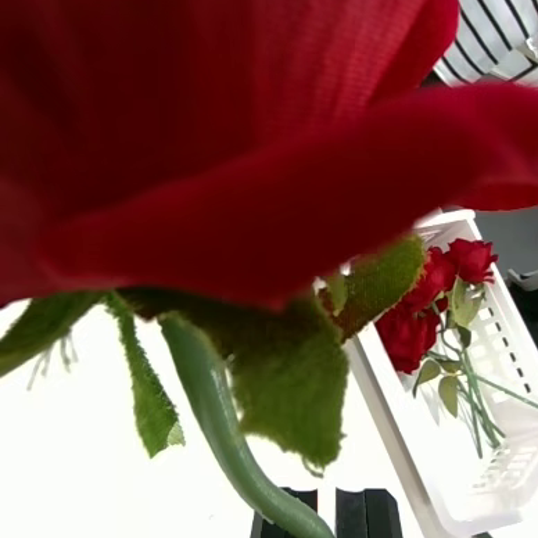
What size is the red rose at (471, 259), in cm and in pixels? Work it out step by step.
Real span: about 5.6 cm
Endpoints: (469, 281), (474, 241)
Apparent span = sqrt((474 - 469)^2 + (281 - 241)^2) = 40 px
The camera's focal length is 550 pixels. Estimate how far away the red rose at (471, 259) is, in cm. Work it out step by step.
Depth = focal length * real span / apparent span = 550 * 5.6 / 40 = 77.0 cm
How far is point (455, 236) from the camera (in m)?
0.836
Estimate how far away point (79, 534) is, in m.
0.379
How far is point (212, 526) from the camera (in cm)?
45.2
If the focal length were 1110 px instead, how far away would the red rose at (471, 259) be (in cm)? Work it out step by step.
Depth = focal length * real span / apparent span = 1110 * 5.6 / 40 = 155.4 cm
